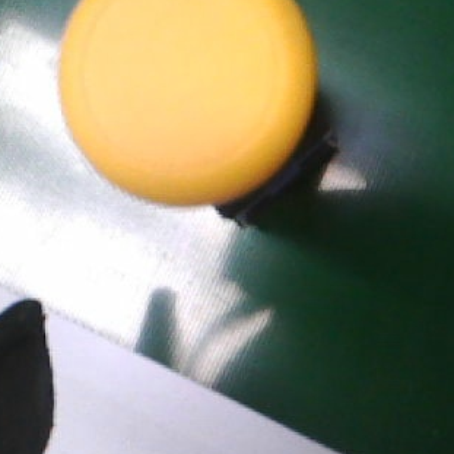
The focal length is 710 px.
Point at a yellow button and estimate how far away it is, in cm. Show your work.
Pixel: (187, 63)
Edge pixels: (60, 73), (316, 73)
Size in the image = 316 - 60 = 256 px
Real size ≈ 3.3 cm
Distance from the camera = focal length * real size / size in the image = 710 * 3.3 / 256 = 9.2 cm
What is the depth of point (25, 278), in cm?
17.0
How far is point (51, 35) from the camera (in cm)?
17.5
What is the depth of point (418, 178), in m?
0.166
